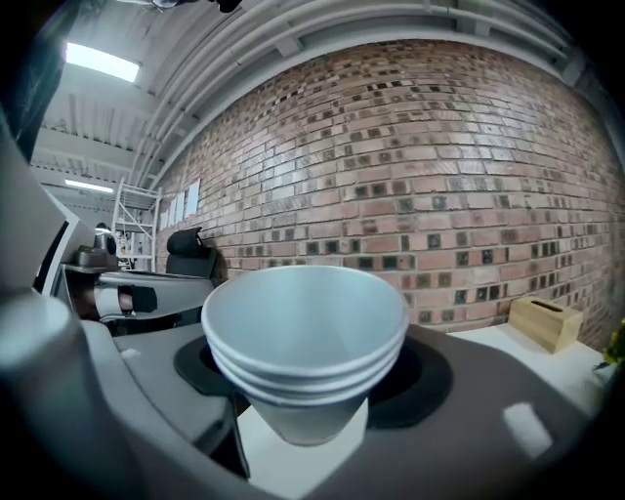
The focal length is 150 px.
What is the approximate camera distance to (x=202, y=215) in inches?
33.17

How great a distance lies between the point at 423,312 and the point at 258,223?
0.696 meters

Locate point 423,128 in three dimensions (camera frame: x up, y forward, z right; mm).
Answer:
(408, 361, 396)

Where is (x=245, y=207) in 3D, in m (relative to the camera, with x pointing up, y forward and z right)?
(0.177, 0.666, -0.314)

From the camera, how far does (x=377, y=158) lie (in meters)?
0.433

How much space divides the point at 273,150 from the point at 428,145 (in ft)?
2.074

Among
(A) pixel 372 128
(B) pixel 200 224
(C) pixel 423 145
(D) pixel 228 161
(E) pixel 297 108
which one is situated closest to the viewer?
(C) pixel 423 145

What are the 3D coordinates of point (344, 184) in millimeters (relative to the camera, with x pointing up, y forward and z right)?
(206, 478, 115)

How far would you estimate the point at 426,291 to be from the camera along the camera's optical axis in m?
0.360

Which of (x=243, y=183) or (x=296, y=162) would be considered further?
(x=243, y=183)

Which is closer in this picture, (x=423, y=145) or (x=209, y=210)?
(x=423, y=145)

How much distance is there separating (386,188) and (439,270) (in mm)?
298

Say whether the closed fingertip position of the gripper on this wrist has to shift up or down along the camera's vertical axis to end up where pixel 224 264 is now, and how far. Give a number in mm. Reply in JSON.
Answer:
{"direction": "down", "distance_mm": 54}

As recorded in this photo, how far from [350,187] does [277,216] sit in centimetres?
29.9

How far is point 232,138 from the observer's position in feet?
2.568

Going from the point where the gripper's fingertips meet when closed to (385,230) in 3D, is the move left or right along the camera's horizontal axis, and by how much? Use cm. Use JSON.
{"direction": "right", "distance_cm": 23.4}

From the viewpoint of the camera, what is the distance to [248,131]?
28.28 inches

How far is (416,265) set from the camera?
37.7 centimetres

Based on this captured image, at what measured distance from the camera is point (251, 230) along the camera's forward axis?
0.640 metres

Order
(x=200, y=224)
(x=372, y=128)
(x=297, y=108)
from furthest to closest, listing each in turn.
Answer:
(x=200, y=224) > (x=297, y=108) > (x=372, y=128)

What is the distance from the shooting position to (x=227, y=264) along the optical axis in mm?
703

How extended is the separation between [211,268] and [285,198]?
49.7 cm

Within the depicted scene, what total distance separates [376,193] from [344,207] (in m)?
0.113

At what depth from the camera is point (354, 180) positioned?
0.465m

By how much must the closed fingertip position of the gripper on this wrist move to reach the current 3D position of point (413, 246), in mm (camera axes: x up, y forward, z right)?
(46, 277, 310)

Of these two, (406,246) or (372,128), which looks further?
(372,128)

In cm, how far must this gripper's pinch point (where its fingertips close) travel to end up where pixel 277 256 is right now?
48.4
